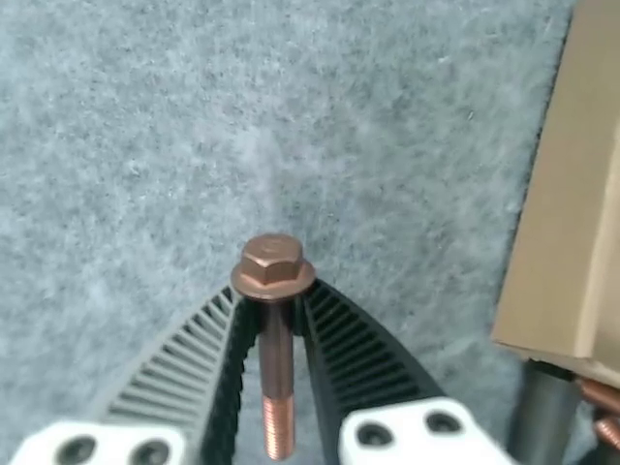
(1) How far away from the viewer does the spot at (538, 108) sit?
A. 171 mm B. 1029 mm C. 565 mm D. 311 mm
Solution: A
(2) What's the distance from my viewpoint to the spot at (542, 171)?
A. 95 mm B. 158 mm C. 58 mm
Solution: B
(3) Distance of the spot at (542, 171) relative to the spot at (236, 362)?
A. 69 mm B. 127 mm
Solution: B
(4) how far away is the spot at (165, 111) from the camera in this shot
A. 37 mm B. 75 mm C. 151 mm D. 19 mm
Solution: C
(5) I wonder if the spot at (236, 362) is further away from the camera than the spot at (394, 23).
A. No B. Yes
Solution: A
